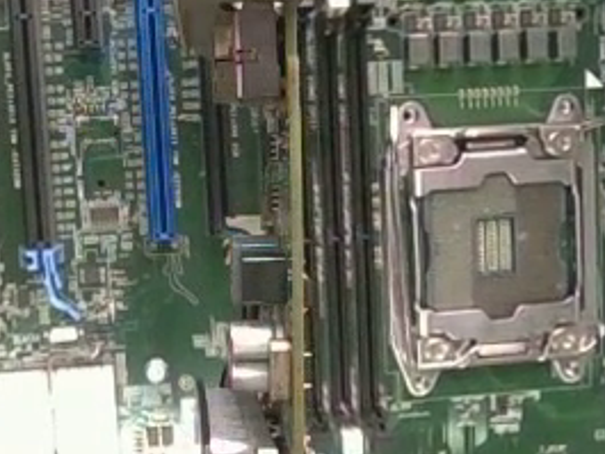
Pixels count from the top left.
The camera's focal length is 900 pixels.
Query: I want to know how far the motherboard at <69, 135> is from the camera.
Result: Depth: 29.5 centimetres.
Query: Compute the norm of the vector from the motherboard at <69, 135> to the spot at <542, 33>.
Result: Roughly 16.4 centimetres in a straight line.
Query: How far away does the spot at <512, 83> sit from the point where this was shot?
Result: Looks like 32.2 centimetres.
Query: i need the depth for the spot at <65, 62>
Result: Around 29.3 centimetres.
